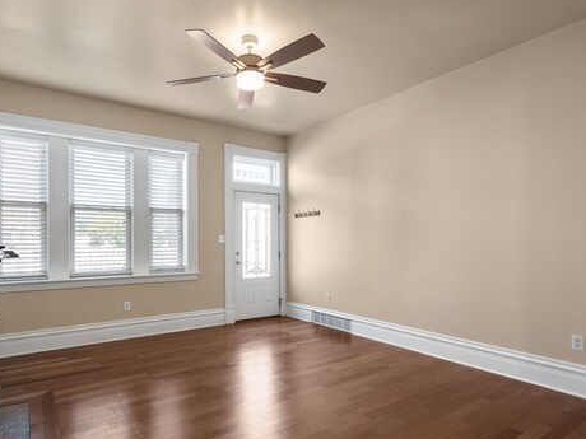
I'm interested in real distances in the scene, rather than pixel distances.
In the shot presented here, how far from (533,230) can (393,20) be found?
7.17 feet

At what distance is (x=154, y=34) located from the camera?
10.5 feet

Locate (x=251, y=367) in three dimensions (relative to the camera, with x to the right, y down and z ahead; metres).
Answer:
(-0.42, 1.47, 3.77)

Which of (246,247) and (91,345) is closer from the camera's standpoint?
(91,345)

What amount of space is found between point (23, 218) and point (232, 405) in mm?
3201

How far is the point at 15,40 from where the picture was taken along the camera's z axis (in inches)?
127

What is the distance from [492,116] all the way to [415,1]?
1.50 m

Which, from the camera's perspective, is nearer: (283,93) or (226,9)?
(226,9)

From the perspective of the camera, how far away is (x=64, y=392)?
3065 mm

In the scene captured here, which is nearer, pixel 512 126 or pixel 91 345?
pixel 512 126

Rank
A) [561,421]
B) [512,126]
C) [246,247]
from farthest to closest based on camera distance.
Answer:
[246,247] > [512,126] > [561,421]

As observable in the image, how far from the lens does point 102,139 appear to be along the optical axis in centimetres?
466

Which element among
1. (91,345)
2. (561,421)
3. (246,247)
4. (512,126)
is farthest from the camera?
(246,247)

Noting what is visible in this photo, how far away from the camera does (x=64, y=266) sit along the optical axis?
4.35 m

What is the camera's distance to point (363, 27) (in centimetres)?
327

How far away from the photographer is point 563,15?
324cm

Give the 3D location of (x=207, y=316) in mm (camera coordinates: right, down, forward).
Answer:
(-1258, 1402, 5454)

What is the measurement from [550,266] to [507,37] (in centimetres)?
203

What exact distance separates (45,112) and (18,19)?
5.10 ft

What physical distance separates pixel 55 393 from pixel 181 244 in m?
2.59

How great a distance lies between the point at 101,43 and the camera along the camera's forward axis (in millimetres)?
3324

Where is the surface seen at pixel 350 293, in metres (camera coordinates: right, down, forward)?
(0.77, 1.01, 5.29)

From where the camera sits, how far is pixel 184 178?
17.7ft
